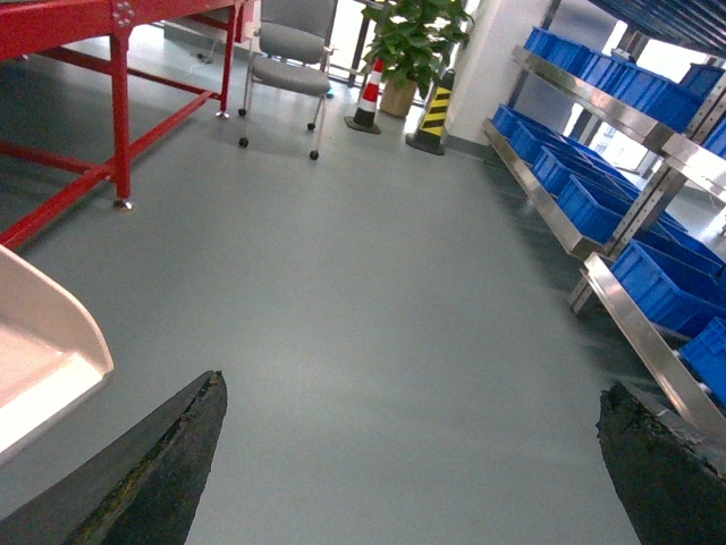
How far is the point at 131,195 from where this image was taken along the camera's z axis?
6.678 ft

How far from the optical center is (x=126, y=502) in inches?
2.61

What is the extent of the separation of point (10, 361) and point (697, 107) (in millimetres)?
2365

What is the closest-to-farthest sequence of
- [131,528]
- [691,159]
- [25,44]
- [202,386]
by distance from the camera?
1. [131,528]
2. [202,386]
3. [25,44]
4. [691,159]

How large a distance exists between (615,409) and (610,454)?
0.034 feet

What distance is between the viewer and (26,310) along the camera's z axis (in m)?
0.226

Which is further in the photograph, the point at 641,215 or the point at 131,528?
the point at 641,215

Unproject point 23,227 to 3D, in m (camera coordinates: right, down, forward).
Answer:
(-1.123, -0.172, 1.450)

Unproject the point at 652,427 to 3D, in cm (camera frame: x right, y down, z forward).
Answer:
(5.1, 2.7, 8.2)

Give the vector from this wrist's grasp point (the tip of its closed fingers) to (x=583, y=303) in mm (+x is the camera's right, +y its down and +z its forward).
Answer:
(1039, 89, 2126)

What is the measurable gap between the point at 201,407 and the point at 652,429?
0.083 m

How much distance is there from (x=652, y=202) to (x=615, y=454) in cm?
216.6

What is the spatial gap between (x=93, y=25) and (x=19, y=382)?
1.583 meters

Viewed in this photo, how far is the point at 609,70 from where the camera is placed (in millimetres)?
2238

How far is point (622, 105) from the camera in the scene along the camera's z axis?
201.9 cm

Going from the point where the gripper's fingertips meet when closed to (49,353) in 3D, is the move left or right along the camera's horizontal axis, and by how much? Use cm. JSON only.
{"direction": "left", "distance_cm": 17.1}

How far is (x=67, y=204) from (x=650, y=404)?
197.3cm

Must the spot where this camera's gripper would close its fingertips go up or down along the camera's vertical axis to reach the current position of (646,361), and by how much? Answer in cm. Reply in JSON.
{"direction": "down", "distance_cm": 26.5}

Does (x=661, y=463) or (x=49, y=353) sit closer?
(x=661, y=463)

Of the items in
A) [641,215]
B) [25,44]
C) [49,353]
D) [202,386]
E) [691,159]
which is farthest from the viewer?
[641,215]

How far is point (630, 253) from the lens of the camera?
1845 millimetres

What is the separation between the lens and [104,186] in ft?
6.684

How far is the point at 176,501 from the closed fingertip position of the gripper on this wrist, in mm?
51

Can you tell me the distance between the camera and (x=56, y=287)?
22.0cm

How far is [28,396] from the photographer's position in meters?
0.202

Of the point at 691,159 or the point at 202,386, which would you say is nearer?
the point at 202,386

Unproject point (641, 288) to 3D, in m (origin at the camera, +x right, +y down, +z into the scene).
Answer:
(1.043, 0.031, 1.739)
